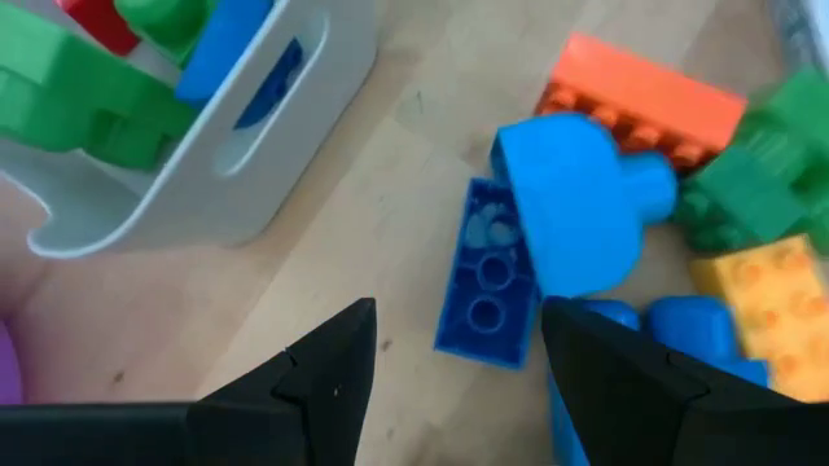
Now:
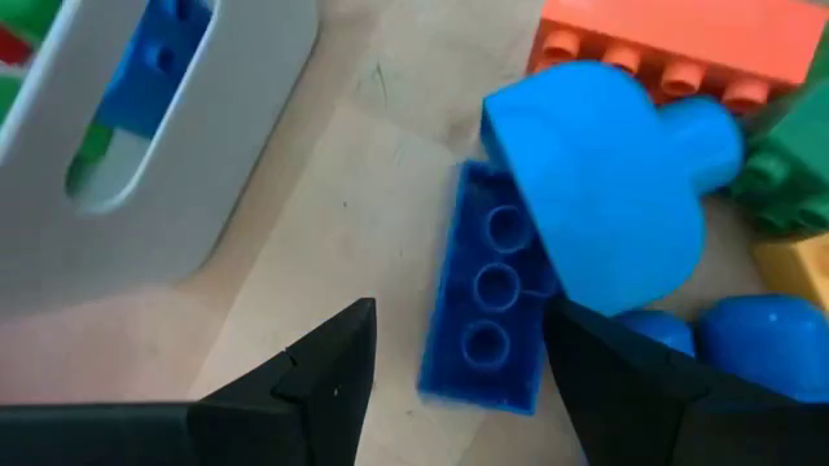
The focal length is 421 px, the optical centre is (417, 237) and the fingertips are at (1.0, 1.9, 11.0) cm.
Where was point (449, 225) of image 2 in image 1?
[461, 223]
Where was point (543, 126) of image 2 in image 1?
[542, 157]
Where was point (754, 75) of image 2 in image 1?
[694, 140]
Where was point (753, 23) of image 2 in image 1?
[696, 105]
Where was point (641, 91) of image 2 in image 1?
[612, 143]
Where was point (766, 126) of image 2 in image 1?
[696, 173]
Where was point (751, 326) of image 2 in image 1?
[685, 316]
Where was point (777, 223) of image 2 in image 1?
[704, 244]
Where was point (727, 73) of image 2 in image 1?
[677, 135]
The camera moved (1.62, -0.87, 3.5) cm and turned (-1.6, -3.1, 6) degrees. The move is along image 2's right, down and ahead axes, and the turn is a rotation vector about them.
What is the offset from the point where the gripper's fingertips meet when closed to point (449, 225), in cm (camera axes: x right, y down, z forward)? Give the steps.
Same point in image 1: (461, 223)
Lens distortion: small
Corrected for the turn = (461, 223) rotated by (1.6, 3.1, -6) degrees = (482, 205)
Disparity in x = 482 - 449 = 33 px
Pixels from centre = 482 - 417 = 65 px
Depth = (focal length × move right - pixels from centre × move ahead) / disparity = (421 × 1.62 - 65 × 3.5) / 33 = (682.02 - 227.5) / 33 = 454.52 / 33 = 13.8 cm
Right of the camera = (x - centre x) × depth / focal length = (449 - 417) × 13.8 / 421 = 1.0 cm
Down from the camera = (y - centre y) × depth / focal length = (225 - 237) × 13.8 / 421 = -0.4 cm
Offset = (right, down, depth) - fingertips = (1.0, -0.4, 13.8) - (1.0, 1.9, 11.0) = (0.0, -2.3, 2.8) cm
If I closed now, would that point be between the fingertips? no
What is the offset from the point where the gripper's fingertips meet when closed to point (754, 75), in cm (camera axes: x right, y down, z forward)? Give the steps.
Same point in image 1: (694, 140)
Lens distortion: small
Corrected for the turn = (694, 140) rotated by (1.6, 3.1, -6) degrees = (717, 93)
Disparity in x = 717 - 754 = -37 px
Pixels from centre = 717 - 417 = 300 px
Depth = (focal length × move right - pixels from centre × move ahead) / disparity = (421 × 1.62 - 300 × 3.5) / (-37) = (682.02 - 1050) / (-37) = -367.98 / (-37) = 9.9 cm
Right of the camera ≈ 8.1 cm
Down from the camera ≈ -3.9 cm
Offset = (right, down, depth) - fingertips = (8.1, -3.9, 9.9) - (1.0, 1.9, 11.0) = (7.1, -5.8, -1.1) cm
If I closed now, would that point be between the fingertips? no
